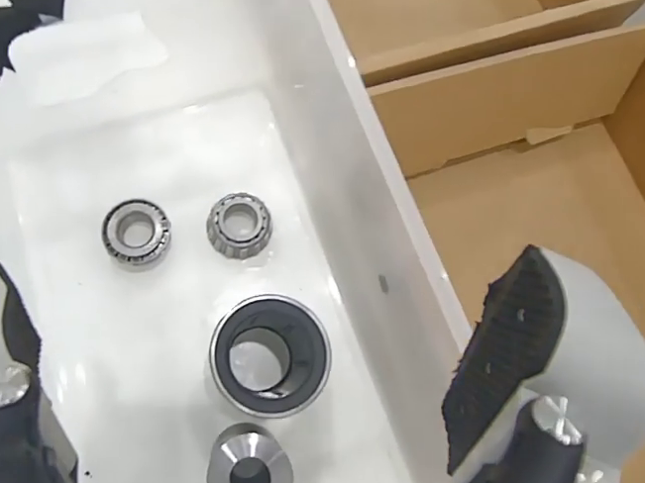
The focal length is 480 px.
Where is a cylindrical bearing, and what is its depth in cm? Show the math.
Location: (136, 229)
Edge pixels: (101, 233), (170, 233)
Apparent size = 170 - 101 = 69 px
Physical size ≈ 3.8 cm
Distance = focal length * physical size / apparent size = 480 * 3.8 / 69 = 26.4 cm
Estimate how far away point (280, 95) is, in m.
0.295
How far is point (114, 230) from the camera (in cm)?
26.5
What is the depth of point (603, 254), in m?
0.282
